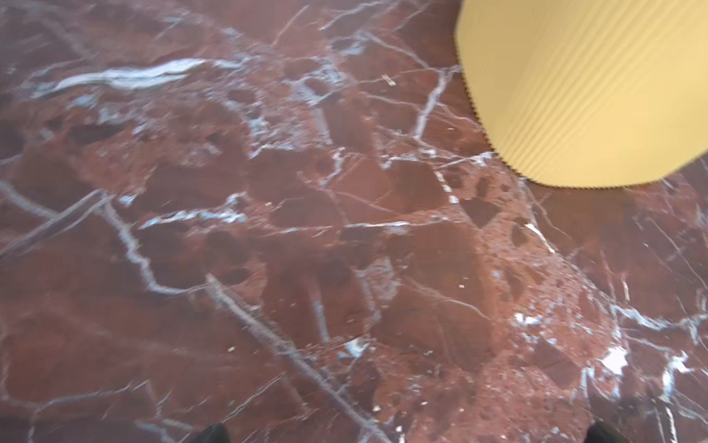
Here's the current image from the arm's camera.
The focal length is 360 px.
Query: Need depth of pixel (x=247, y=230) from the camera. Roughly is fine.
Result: 0.23 m
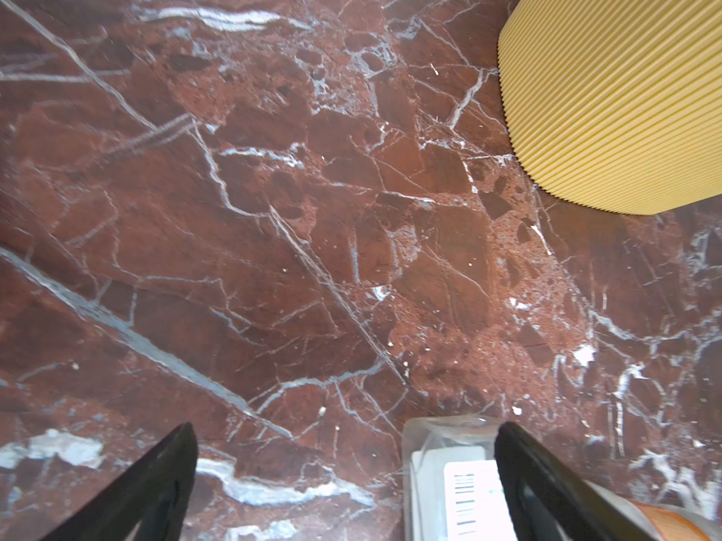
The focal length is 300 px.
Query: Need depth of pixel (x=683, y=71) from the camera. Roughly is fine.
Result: 0.17 m
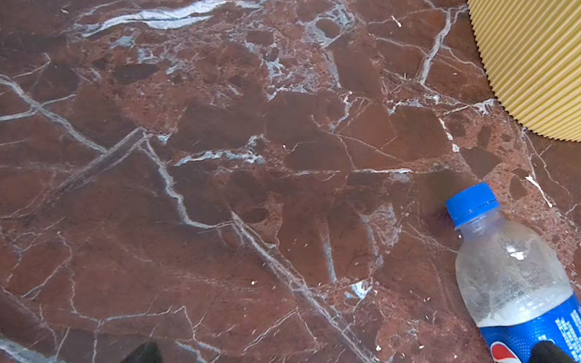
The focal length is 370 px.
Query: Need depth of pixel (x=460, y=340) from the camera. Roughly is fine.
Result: 0.22 m
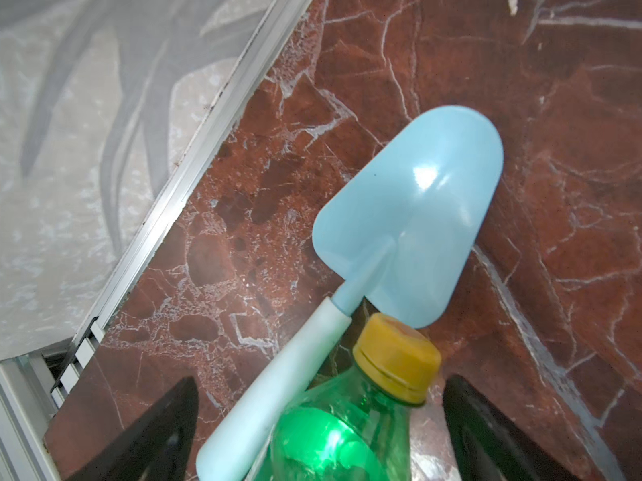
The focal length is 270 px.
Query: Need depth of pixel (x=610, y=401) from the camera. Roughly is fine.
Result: 0.11 m
